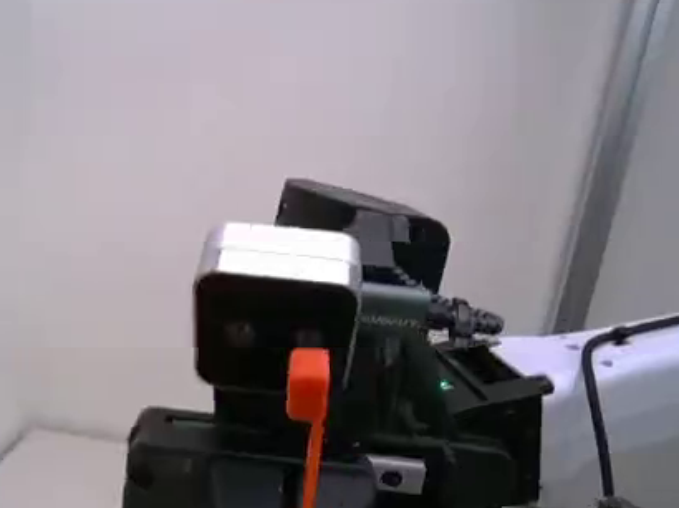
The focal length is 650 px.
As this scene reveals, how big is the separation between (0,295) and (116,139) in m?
0.28

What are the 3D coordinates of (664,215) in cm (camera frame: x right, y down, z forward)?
(41.7, -4.7, 87.7)

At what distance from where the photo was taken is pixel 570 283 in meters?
0.90

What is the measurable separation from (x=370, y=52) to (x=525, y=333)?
0.45 metres

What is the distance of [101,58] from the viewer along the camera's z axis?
2.864 feet

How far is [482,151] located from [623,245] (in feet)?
0.73

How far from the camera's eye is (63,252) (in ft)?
3.05

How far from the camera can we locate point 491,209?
0.91 meters

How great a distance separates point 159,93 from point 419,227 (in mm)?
704

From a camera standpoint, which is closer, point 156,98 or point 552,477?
point 552,477

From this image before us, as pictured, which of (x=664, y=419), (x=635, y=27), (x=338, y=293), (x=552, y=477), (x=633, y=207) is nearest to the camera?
(x=338, y=293)

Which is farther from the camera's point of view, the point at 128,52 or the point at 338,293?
the point at 128,52

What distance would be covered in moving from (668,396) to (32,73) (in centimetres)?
86.6

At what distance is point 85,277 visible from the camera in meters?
0.94

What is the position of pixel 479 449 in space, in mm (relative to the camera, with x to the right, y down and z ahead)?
(58, 82, 272)

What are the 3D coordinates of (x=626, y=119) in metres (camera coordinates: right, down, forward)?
(0.352, -0.164, 0.845)

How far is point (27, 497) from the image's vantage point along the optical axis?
2.711 feet

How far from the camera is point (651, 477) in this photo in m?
0.91

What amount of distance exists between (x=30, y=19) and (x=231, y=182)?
0.35m

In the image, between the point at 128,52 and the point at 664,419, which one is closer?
the point at 664,419

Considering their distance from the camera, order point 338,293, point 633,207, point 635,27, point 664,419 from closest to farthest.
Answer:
point 338,293 → point 664,419 → point 635,27 → point 633,207

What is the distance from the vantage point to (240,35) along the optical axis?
867mm

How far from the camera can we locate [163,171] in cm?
90.4
